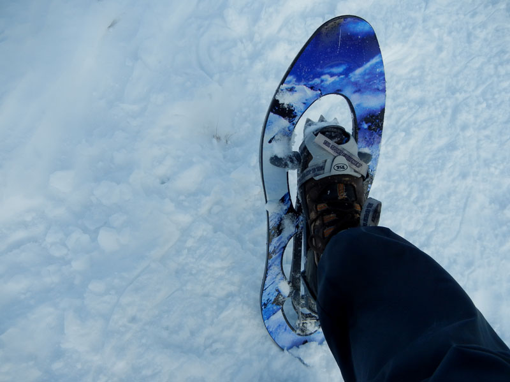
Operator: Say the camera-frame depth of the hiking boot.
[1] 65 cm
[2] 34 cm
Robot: [1]
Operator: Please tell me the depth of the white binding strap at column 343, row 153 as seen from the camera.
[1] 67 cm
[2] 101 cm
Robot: [1]
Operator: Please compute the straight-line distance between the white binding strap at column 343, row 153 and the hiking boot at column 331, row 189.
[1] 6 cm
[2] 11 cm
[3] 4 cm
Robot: [1]
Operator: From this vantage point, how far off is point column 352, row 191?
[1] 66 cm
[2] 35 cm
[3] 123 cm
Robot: [1]
